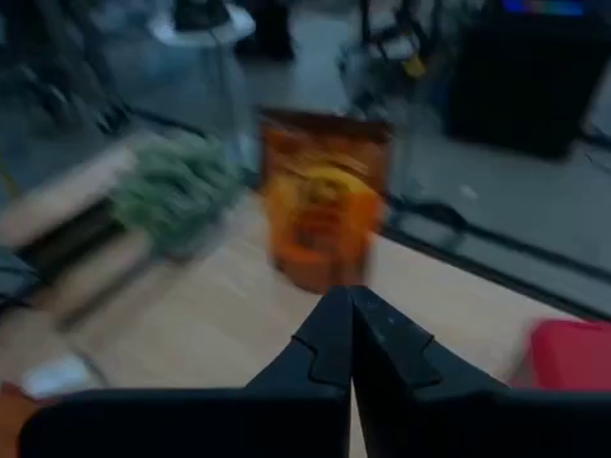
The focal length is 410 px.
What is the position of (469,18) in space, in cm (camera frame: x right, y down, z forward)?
(79.0, -101.6, 196.6)

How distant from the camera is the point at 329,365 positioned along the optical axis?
0.207 ft

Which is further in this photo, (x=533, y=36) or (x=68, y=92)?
(x=68, y=92)

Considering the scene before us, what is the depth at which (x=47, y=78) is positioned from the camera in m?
2.352

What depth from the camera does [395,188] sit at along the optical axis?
197.4cm

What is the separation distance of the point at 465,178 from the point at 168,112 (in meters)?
1.743

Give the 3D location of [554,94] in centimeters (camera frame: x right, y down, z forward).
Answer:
(120.3, -64.8, 196.0)

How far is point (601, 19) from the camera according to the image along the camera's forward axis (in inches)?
74.50

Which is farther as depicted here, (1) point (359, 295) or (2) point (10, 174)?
(2) point (10, 174)

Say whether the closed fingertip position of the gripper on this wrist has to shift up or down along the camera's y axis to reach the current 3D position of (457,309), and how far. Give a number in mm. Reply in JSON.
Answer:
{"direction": "down", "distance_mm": 36}

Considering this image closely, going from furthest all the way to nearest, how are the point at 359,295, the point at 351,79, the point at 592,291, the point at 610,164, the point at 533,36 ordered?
the point at 351,79 > the point at 610,164 > the point at 533,36 > the point at 592,291 > the point at 359,295

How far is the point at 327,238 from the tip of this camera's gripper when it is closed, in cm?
15.8

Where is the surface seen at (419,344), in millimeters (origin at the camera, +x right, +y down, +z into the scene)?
(20, 20, 70)

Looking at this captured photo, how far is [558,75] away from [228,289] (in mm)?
2168

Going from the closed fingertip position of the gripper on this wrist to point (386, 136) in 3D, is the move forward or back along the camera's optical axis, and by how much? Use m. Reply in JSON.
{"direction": "forward", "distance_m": 0.119}

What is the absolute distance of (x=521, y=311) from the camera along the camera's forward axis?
27.5 centimetres

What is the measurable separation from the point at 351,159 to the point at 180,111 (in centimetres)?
248.7

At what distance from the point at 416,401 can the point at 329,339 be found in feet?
0.067

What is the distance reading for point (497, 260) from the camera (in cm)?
160.3

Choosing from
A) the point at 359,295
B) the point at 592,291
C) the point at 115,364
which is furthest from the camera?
the point at 592,291

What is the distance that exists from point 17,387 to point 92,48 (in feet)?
8.266

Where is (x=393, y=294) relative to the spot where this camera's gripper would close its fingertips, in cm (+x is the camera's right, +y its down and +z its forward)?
(5.0, 2.7, 17.9)

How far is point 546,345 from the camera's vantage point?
173 mm

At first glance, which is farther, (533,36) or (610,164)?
(610,164)

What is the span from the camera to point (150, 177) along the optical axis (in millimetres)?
434

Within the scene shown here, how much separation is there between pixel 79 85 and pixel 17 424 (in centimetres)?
256.4

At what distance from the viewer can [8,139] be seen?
7.598ft
